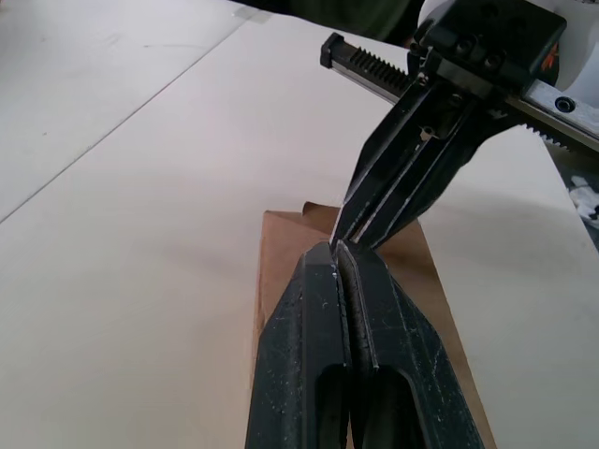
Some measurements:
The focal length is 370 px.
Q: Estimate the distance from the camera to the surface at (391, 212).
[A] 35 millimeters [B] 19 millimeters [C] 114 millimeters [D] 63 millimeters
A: C
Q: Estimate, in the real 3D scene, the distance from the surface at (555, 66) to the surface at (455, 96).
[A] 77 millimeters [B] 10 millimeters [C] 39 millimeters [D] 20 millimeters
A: C
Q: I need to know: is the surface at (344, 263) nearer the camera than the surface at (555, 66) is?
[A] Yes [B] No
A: A
